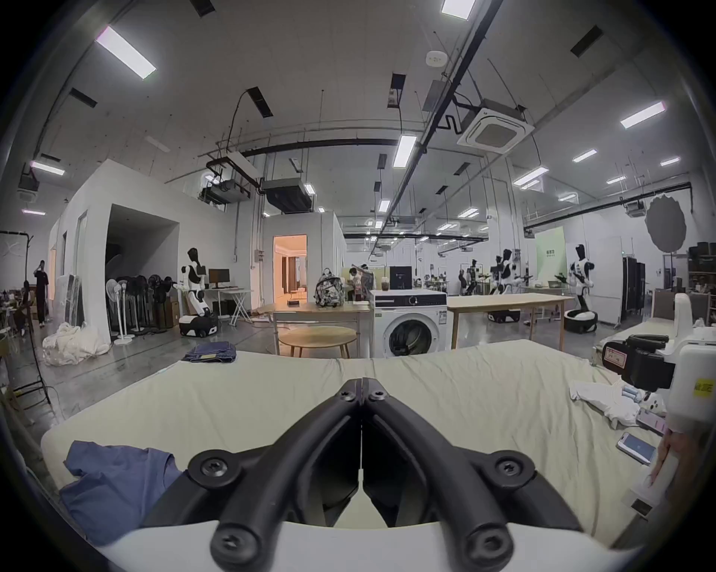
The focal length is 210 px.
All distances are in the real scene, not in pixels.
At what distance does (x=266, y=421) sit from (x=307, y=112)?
6077 millimetres

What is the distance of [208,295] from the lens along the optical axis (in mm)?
4638

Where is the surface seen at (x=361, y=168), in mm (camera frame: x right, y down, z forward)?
(124, -4536, 7362)

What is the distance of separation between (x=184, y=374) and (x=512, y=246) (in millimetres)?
7742

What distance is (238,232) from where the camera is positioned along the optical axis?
565.8 cm

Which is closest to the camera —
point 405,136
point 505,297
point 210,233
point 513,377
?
point 513,377

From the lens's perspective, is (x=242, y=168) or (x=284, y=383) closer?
(x=284, y=383)

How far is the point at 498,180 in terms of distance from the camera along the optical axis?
5.582m

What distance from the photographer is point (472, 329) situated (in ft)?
12.189

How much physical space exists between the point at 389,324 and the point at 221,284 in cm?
535.3

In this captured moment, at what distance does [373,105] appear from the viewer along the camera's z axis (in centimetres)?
395.5

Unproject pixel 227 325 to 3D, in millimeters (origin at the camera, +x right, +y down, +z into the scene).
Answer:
(-2879, 857, 4058)

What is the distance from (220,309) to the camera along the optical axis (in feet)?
15.155

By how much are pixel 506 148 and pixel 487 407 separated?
4.200 m

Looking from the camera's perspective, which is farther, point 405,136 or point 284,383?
point 405,136

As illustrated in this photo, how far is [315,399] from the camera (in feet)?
2.109

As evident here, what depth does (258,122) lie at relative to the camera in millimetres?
4175

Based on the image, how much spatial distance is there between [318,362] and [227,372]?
0.436 meters

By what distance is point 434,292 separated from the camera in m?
1.666

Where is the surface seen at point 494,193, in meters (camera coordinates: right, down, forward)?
(4.531, -3.109, 5.687)

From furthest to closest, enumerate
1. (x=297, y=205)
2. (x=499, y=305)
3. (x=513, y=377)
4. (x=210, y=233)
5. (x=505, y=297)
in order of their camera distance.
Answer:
(x=297, y=205) > (x=210, y=233) > (x=505, y=297) > (x=499, y=305) > (x=513, y=377)

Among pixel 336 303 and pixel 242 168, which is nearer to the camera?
pixel 336 303

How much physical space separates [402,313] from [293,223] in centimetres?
593.1
